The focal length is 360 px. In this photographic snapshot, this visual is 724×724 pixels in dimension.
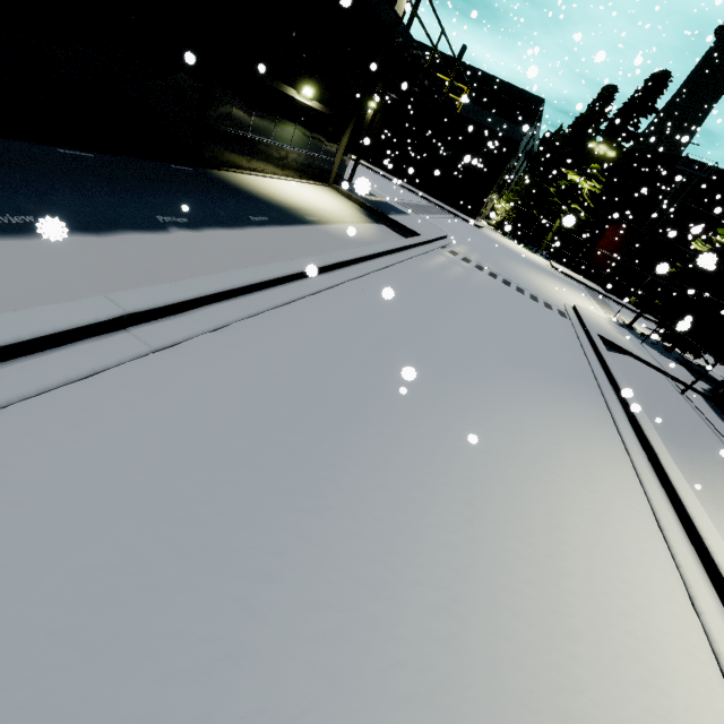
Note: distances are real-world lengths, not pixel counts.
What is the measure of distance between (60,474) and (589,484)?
6307 mm

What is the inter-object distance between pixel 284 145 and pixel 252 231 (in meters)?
6.57

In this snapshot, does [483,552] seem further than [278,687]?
Yes

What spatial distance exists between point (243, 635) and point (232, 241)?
7.03 meters

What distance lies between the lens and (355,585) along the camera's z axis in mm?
2766

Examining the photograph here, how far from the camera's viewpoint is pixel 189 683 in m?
1.96

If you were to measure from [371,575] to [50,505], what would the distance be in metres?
2.30

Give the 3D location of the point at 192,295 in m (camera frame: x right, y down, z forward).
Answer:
(-2.10, -0.82, 4.49)

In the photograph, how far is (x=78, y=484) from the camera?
253 centimetres

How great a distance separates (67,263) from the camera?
187 inches

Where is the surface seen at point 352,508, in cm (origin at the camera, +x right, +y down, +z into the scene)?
(-9, 134, 331)

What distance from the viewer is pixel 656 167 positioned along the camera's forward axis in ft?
110

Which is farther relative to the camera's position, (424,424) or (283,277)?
(283,277)

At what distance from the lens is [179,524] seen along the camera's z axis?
8.48ft

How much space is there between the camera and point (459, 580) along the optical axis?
318cm

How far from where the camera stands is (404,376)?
12.5 feet

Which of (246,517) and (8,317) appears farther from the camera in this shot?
(8,317)

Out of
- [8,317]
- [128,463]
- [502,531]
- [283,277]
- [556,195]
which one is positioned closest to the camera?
[128,463]

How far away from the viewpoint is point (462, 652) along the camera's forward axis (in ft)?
8.85

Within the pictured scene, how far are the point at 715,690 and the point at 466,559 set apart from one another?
2.62m

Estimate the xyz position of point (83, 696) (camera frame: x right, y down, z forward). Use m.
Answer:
(-1.37, 1.65, 1.78)

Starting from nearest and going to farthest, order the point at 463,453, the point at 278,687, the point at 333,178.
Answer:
the point at 278,687 < the point at 463,453 < the point at 333,178

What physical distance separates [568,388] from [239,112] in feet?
38.5
